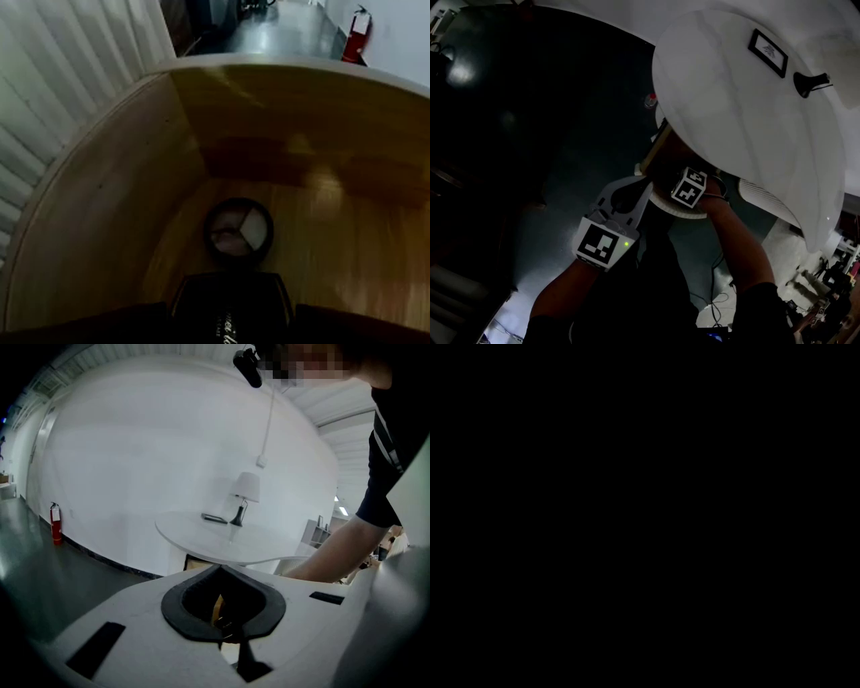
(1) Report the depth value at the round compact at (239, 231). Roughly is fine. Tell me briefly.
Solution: The depth is 130 mm.
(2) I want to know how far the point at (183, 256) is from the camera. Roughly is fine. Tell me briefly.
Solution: The point at (183, 256) sits about 138 mm away.
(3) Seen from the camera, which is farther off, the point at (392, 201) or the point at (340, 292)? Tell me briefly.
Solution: I think the point at (392, 201).
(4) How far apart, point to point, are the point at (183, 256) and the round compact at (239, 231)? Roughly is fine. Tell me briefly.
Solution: Around 50 mm, point to point.
